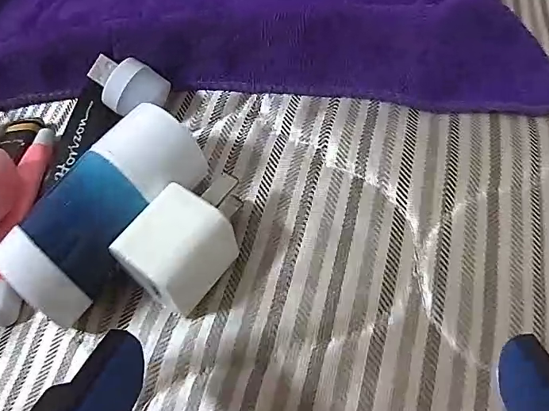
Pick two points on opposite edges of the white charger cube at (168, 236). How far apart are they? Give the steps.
Physical size ≈ 3.1 cm
Opposite edges: (140, 213), (218, 279)
Size in the image = sqrt((218 - 140)^2 + (279 - 213)^2) = 102 px
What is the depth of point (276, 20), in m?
0.173
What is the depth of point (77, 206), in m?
0.136
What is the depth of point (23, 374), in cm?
13.6
